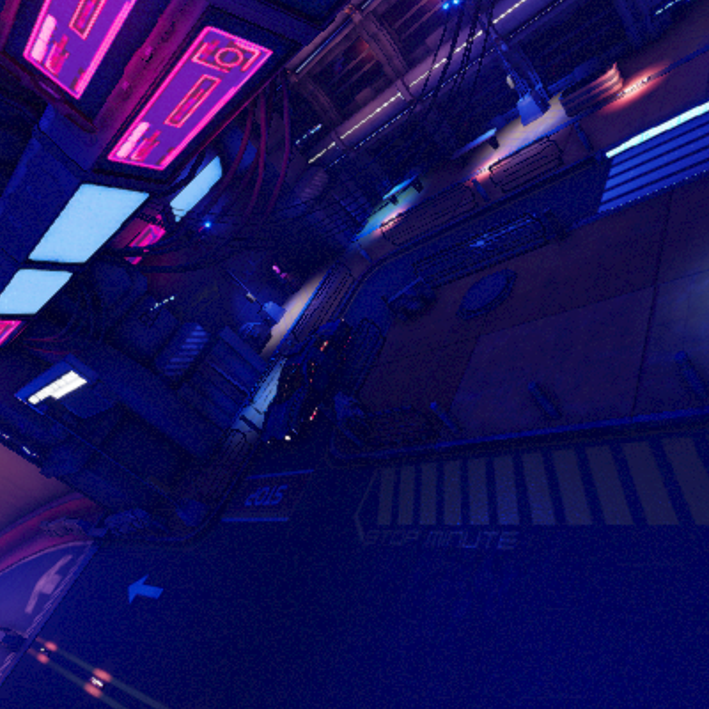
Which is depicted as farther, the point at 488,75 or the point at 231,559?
the point at 488,75

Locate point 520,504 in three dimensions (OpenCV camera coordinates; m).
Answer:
(3.39, 3.07, 11.14)

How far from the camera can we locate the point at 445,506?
1259cm

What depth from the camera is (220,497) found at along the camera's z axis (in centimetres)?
2062

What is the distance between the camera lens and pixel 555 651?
8509 millimetres

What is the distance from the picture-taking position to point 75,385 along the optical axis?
50.2ft

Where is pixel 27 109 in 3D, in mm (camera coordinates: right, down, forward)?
(-5532, -4123, 10364)

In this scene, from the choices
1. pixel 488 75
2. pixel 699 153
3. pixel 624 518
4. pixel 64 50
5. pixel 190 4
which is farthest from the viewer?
pixel 488 75

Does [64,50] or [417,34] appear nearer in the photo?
[64,50]

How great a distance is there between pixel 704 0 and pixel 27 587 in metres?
40.7

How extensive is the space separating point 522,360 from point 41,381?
1294cm

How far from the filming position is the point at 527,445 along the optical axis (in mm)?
12173

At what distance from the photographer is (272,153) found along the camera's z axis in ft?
103

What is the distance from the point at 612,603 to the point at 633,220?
10.6 metres

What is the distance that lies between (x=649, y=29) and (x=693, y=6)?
73.0 inches

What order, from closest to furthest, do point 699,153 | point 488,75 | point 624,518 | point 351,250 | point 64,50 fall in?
point 64,50, point 624,518, point 699,153, point 488,75, point 351,250

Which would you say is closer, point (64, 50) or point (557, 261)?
point (64, 50)

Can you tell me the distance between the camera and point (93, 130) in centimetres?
941

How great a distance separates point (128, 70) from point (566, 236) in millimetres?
12814

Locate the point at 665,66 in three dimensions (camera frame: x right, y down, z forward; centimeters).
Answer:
(1118, -1020, 2054)

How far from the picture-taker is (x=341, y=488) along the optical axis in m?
16.1

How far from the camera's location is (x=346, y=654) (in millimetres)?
11453

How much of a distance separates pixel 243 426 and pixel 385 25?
19.7 metres
